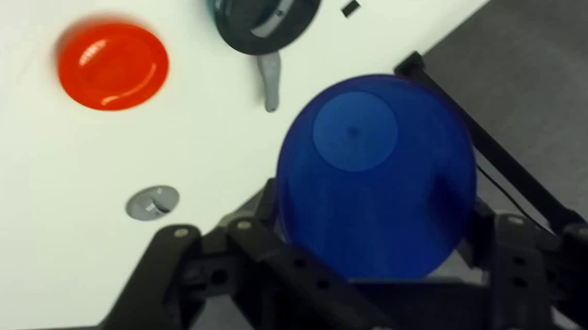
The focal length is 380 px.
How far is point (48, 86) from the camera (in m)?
0.340
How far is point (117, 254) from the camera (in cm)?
59.9
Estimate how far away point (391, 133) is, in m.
0.163
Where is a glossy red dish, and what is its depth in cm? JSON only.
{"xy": [113, 67], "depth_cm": 34.7}
